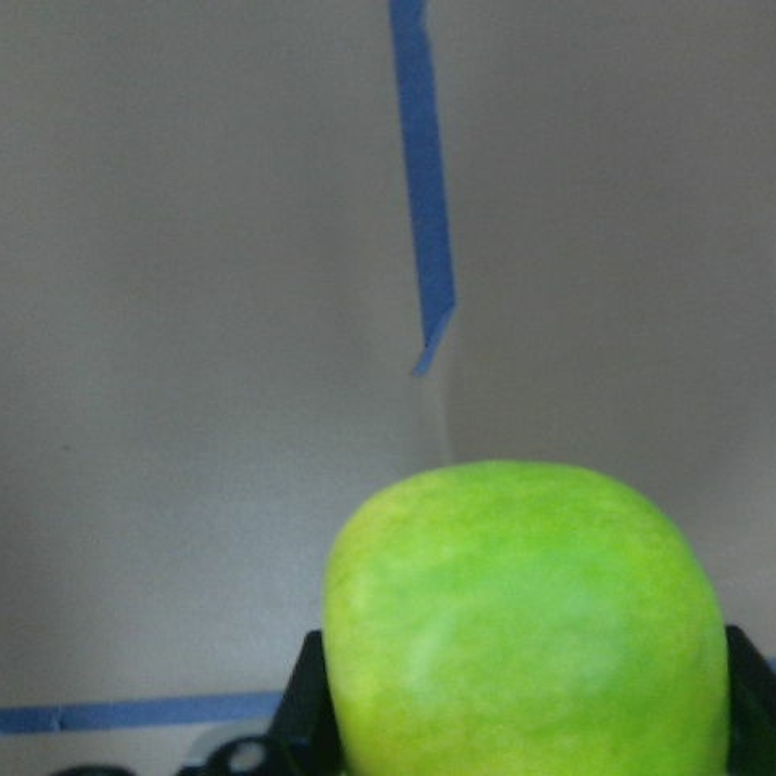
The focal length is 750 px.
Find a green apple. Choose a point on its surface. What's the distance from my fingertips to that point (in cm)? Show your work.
Where the fingertips would meet: at (522, 658), depth ≈ 16.0 cm
Green apple: at (527, 632), depth ≈ 16.0 cm
Ahead = object depth - fingertip depth = 16.0 - 16.0 = 0.0 cm
Right of the fingertips ≈ 0.1 cm
Down from the fingertips ≈ -0.6 cm
Straight-line distance = √(ahead² + right² + down²) = √(0.0² + 0.1² + (-0.6)²) = 0.6 cm
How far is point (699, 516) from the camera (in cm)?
25.2
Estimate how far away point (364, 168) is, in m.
0.237
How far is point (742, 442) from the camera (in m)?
0.247
